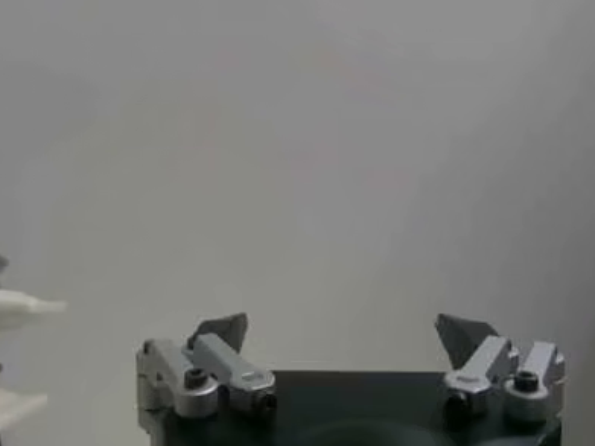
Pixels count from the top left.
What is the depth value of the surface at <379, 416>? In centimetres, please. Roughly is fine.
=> 14 cm
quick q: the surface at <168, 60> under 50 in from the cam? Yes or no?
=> yes
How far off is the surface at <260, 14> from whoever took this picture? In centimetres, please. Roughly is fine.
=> 68 cm
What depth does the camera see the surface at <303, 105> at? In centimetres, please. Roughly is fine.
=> 68 cm
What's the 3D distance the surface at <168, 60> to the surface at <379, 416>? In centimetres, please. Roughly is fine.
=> 63 cm
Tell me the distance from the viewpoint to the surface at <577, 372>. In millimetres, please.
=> 677 mm
